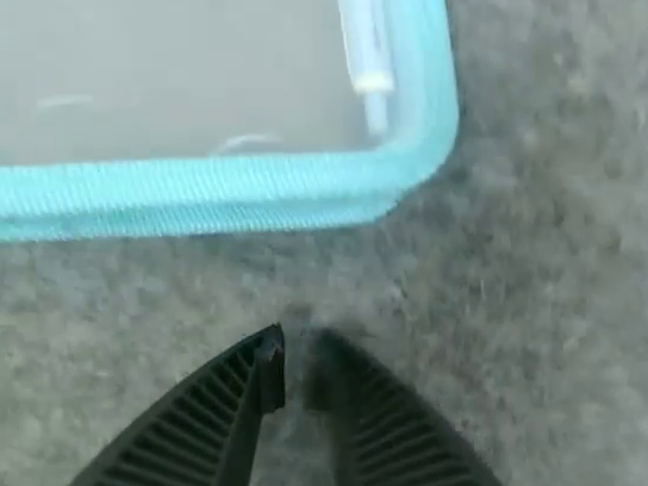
camera depth of the surface at (623, 25):
17 cm
range to the surface at (66, 126):
14 cm
real distance the surface at (275, 319) to the surface at (381, 355):
3 cm
d(the surface at (599, 475), the surface at (574, 373)):
3 cm
range to the surface at (157, 178):
11 cm
the surface at (66, 126) to the surface at (623, 25) dist:
17 cm
the surface at (381, 355) range from camera:
14 cm
